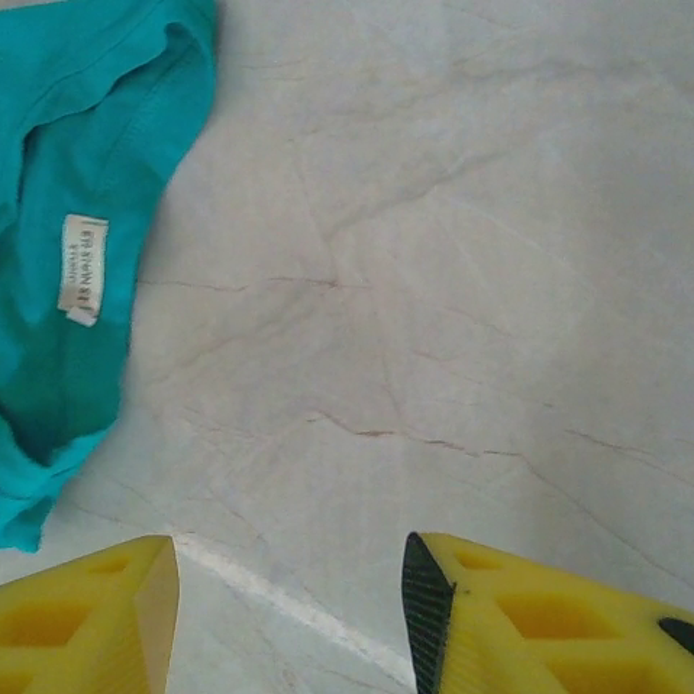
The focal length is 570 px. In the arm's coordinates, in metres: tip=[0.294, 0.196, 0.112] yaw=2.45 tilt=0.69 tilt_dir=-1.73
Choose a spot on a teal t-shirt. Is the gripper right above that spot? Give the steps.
Teal t-shirt: pixel (6, 145)
Spot straight below the gripper: (408, 492)
Error right in the picture ≈ -0.166 m
Error up in the picture ≈ 0.144 m
Picture right, in the arm's axes = (cos(yaw), sin(yaw)) = (cos(2.45), sin(2.45)) = (-0.770, 0.638)
Picture up, in the arm's axes = (-sin(yaw), cos(yaw)) = (-0.638, -0.770)
Move = error right × picture right + error up × picture up = -0.166 × (-0.770, 0.638) + 0.144 × (-0.638, -0.770) = (0.036, -0.217) m
New position = tip + move = (0.294, 0.196) + (0.036, -0.217) = (0.330, -0.021) m
Distance to move = √(0.036² + (-0.217)²) = 0.220 m
Lined up (within 0.02 m)? 0.220 ≥ 0.02, so no
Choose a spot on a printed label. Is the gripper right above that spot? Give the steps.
Printed label: pixel (83, 232)
Spot straight below the gripper: (408, 492)
Error right in the picture ≈ -0.117 m
Error up in the picture ≈ 0.096 m
Picture right, in the arm's axes = (cos(yaw), sin(yaw)) = (cos(2.45), sin(2.45)) = (-0.770, 0.638)
Picture up, in the arm's axes = (-sin(yaw), cos(yaw)) = (-0.638, -0.770)
Move = error right × picture right + error up × picture up = -0.117 × (-0.770, 0.638) + 0.096 × (-0.638, -0.770) = (0.029, -0.149) m
New position = tip + move = (0.294, 0.196) + (0.029, -0.149) = (0.323, 0.047) m
Distance to move = √(0.029² + (-0.149)²) = 0.152 m
Lined up (within 0.02 m)? 0.152 ≥ 0.02, so no
